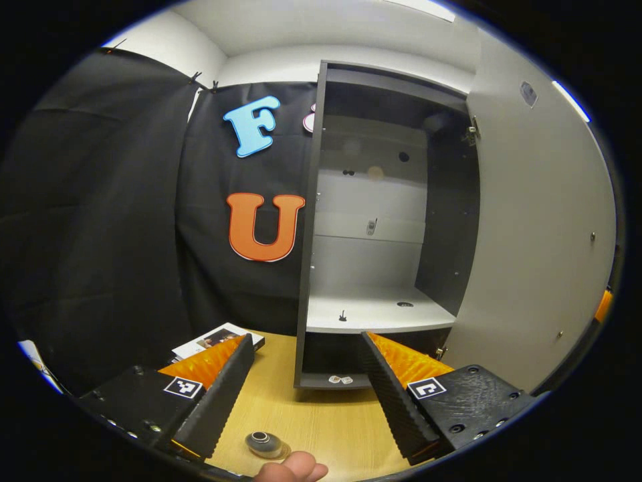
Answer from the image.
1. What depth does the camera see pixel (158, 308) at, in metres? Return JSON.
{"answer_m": 0.638}
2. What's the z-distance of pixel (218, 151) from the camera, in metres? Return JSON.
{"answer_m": 0.758}
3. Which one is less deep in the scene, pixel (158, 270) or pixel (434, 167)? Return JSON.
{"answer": "pixel (434, 167)"}
